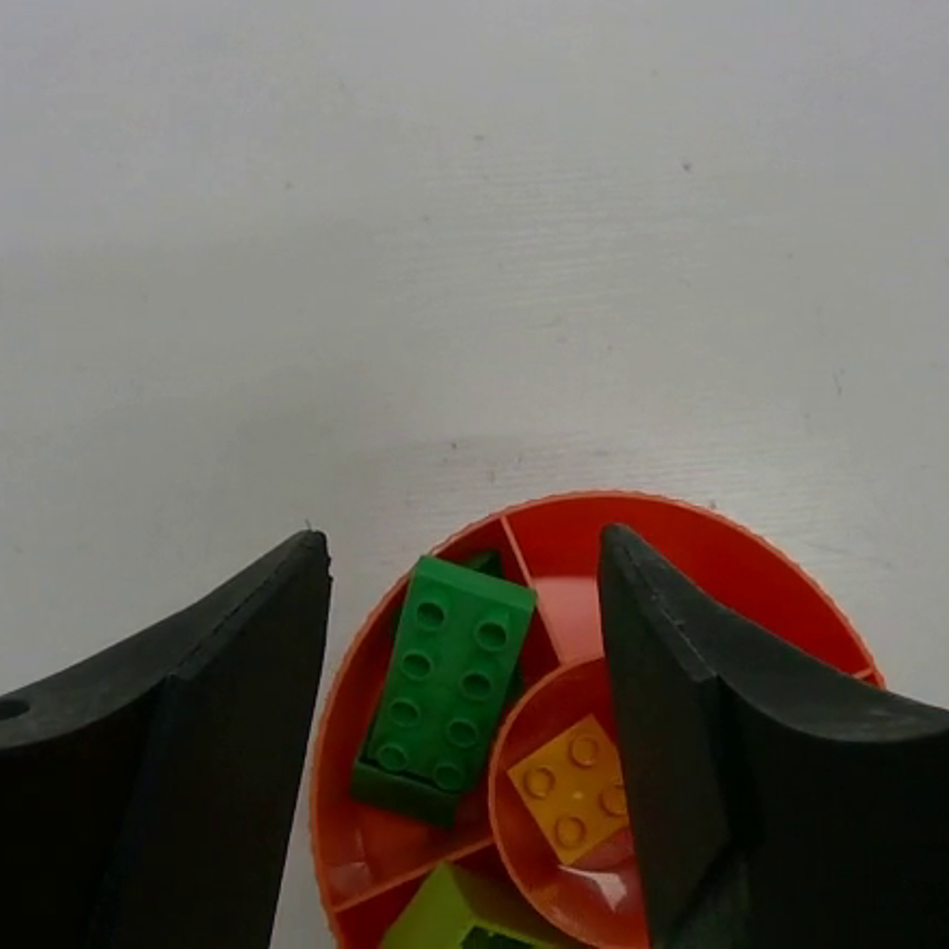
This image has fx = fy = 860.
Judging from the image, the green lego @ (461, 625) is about 57 mm long.
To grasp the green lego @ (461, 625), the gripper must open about 30 mm.
